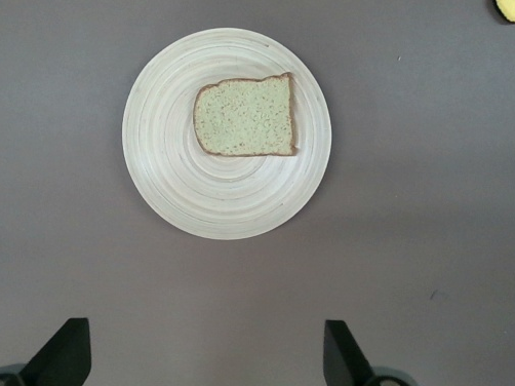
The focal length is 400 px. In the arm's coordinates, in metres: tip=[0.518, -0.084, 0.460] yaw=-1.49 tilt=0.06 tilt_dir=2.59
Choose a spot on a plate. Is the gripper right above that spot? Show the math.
Plate: pixel (221, 198)
Going straight down, the gripper lands at: (236, 193)
Offset right in the picture ≈ -0.025 m
Offset up in the picture ≈ -0.008 m
Picture right, in the arm's axes = (cos(yaw), sin(yaw)) = (cos(-1.49), sin(-1.49)) = (0.081, -0.997)
Picture up, in the arm's axes = (-sin(yaw), cos(yaw)) = (0.997, 0.081)
Move = offset right × picture right + offset up × picture up = -0.025 × (0.081, -0.997) + (-0.008) × (0.997, 0.081) = (-0.010, 0.024) m
Goal = tip + move = (0.518, -0.084) + (-0.010, 0.024) = (0.508, -0.060) m
Length of the move = √((-0.010)² + 0.024²) = 0.026 m
Lined up (within 0.02 m)? 0.026 ≥ 0.02, so no
